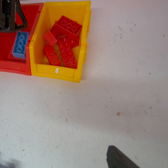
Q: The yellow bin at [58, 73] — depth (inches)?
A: The depth is 10.5 in.
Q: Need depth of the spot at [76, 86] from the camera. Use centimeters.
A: About 29.6 cm.
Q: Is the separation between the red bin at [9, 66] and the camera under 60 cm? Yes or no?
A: Yes.
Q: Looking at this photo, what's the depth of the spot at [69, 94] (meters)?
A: 0.288 m.
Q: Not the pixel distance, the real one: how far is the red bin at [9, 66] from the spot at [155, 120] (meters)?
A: It's about 0.342 m.
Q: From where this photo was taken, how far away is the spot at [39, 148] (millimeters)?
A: The camera is 236 mm from the spot at [39, 148].
